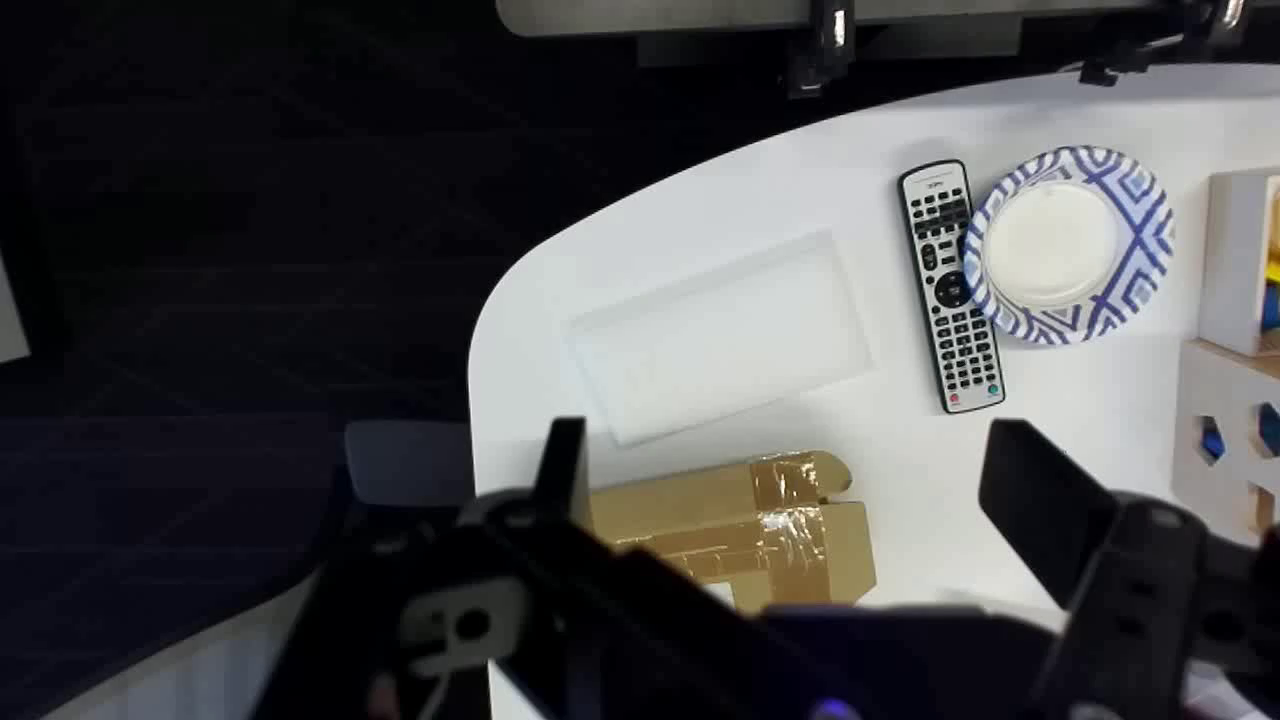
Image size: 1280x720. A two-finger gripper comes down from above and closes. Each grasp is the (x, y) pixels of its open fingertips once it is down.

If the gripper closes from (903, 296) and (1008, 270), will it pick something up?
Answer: Yes

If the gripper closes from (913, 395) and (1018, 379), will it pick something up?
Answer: No

